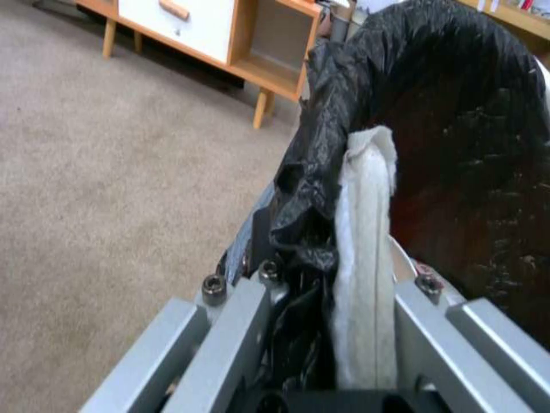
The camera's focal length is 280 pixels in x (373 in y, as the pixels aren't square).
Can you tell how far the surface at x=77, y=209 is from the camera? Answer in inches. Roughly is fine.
24 in

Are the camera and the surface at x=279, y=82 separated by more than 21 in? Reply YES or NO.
YES

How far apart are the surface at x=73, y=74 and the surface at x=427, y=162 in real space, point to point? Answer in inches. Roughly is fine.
47 in

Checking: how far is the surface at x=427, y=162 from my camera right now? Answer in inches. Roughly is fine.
7 in

